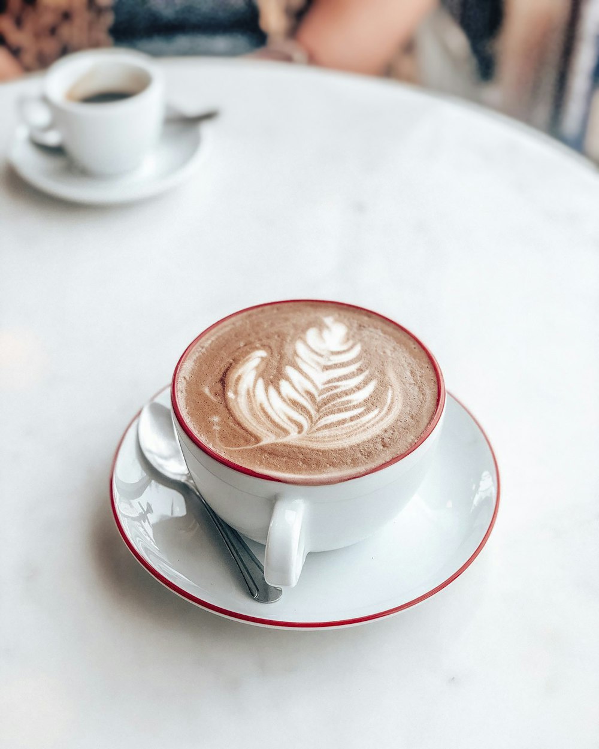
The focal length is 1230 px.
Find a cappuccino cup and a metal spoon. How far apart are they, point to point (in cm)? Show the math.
Cappuccino cup: pixel (306, 425), depth ~ 47.5 cm
Metal spoon: pixel (183, 484), depth ~ 51.1 cm
Difference in the image plane ~ 5.7 cm
Depth difference = 51.1 - 47.5 = 3.6 cm
Distance = sqrt(difference in the image plane**2 + depth difference**2) = sqrt(5.7**2 + 3.6**2) = 6.7 cm
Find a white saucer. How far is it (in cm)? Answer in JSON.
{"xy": [323, 574], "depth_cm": 47.4}
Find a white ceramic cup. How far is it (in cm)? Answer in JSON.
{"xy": [305, 505], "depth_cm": 44.7}
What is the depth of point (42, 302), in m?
0.64
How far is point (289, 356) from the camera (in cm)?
50.7
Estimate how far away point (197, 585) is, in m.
0.47
